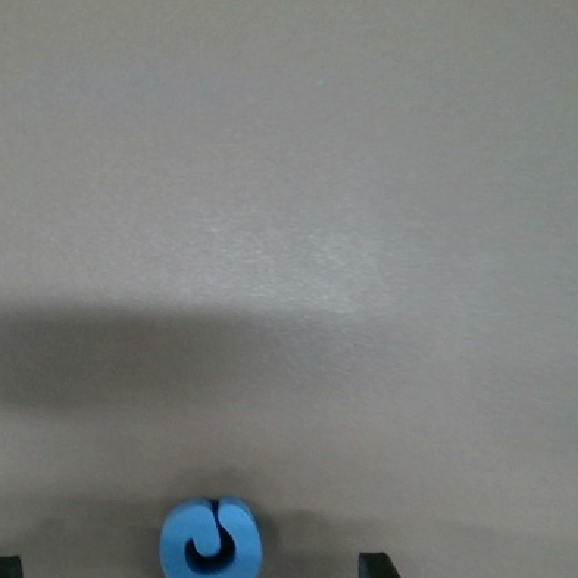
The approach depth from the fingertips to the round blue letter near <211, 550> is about 0.4 inches.
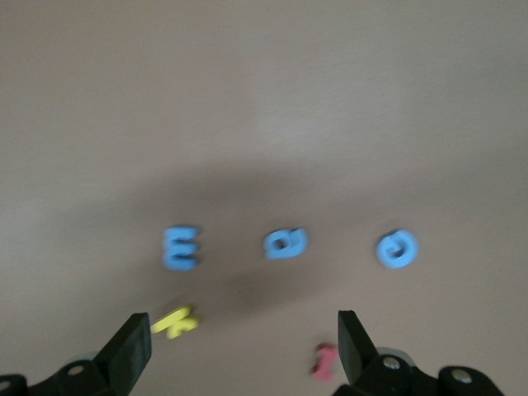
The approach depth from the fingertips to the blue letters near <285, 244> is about 4.6 inches.
